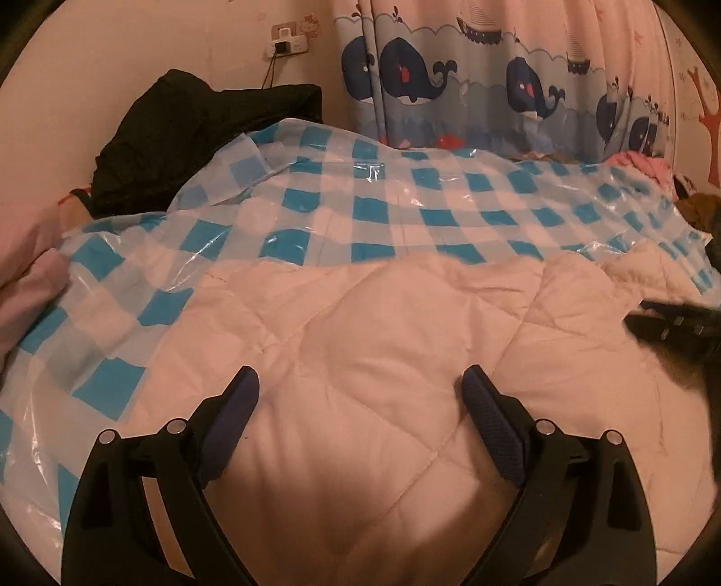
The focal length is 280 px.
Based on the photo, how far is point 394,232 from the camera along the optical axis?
389 mm

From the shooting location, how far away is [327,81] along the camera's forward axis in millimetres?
738

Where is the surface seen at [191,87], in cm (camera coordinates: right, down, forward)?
(-37.6, -46.3, 40.6)

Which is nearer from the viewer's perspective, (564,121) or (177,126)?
(177,126)

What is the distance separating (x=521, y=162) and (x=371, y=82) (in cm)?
46.3

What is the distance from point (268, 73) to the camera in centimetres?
68.7

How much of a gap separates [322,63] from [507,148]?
0.682 meters

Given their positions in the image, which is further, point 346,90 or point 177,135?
point 346,90

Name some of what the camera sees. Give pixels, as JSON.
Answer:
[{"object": "plugged charger", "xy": [286, 42]}]

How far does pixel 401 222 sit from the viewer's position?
16.21 inches

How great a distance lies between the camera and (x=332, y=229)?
0.369 meters

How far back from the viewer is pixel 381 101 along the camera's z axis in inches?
26.01

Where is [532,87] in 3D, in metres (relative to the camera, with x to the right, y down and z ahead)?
(0.554, -0.661, 0.567)

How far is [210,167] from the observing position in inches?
16.36

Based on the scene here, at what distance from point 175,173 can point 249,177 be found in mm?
153

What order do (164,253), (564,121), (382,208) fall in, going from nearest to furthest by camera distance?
(164,253), (382,208), (564,121)

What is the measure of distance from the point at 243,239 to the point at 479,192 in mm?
424

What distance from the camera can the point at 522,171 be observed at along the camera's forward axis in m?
0.485
